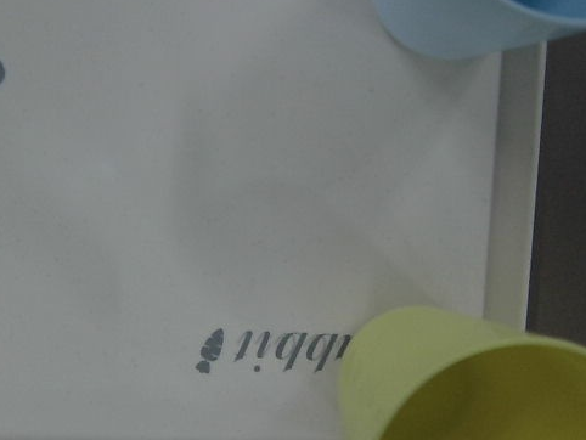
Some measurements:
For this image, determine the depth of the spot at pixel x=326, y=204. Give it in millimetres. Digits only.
207

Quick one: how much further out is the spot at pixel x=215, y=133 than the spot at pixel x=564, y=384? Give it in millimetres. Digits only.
41

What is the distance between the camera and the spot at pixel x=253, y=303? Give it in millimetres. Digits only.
206

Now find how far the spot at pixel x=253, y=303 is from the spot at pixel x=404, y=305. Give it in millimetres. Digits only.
56

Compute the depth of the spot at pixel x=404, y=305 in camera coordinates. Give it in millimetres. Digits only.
212

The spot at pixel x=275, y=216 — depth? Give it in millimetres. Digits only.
205

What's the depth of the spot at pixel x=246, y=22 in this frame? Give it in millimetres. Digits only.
199

